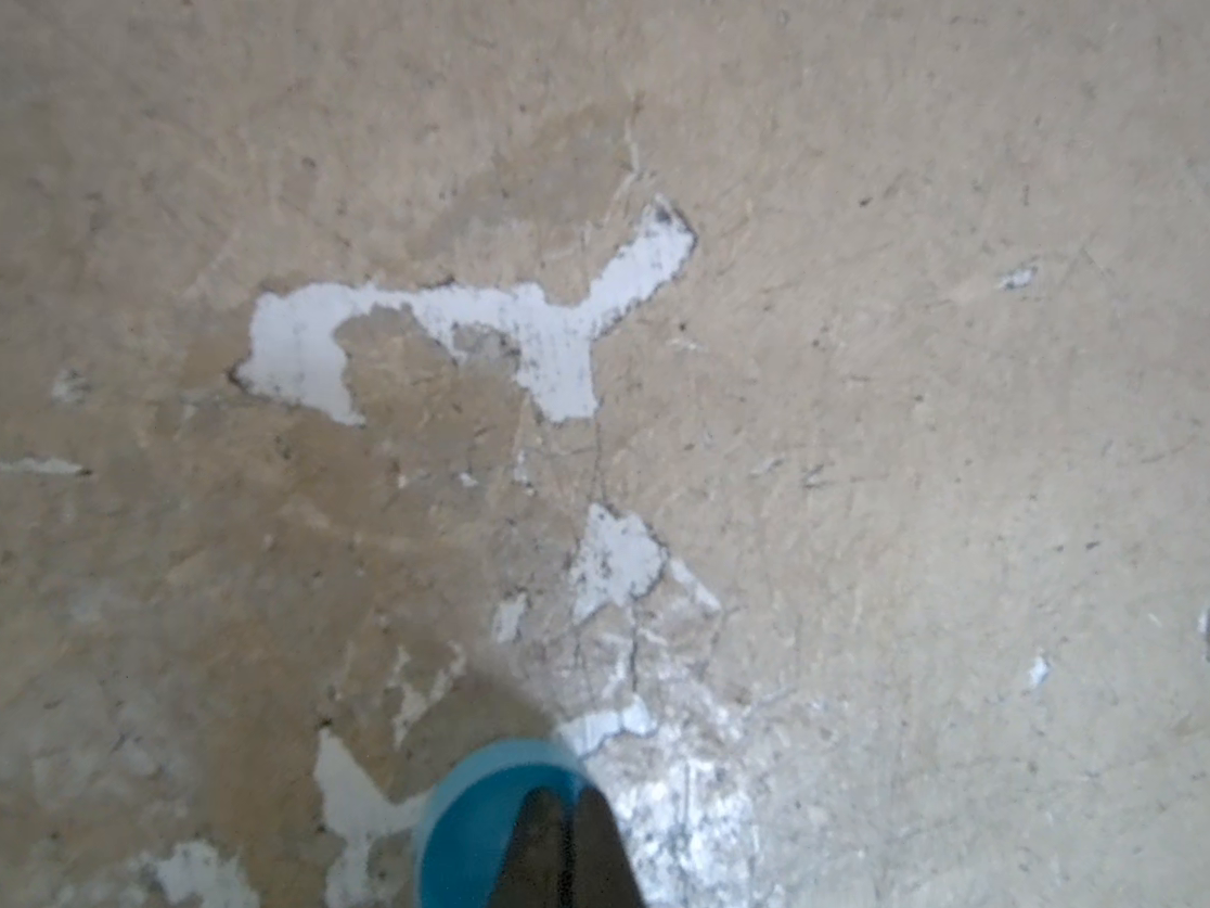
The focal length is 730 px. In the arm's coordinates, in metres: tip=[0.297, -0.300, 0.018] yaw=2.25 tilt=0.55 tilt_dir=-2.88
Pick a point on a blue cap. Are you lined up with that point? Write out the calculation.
Blue cap: pixel (454, 870)
Going straight down, the gripper lands at: (559, 811)
Gap right in the image: about -0.015 m
Gap up in the image: about -0.001 m
Image right, in the arm's axes = (cos(yaw), sin(yaw)) = (cos(2.25), sin(2.25)) = (-0.628, 0.778)
Image up, in the arm's axes = (-sin(yaw), cos(yaw)) = (-0.778, -0.628)
Move = gap right * image right + gap up * image up = -0.015 * (-0.628, 0.778) + (-0.001) * (-0.778, -0.628) = (0.010, -0.011) m
Target = tip + move = (0.297, -0.300) + (0.010, -0.011) = (0.307, -0.311) m
Distance to move = sqrt(0.010^2 + (-0.011)^2) = 0.015 m
Lined up (within 0.02 m)? 0.015 < 0.02, so yes
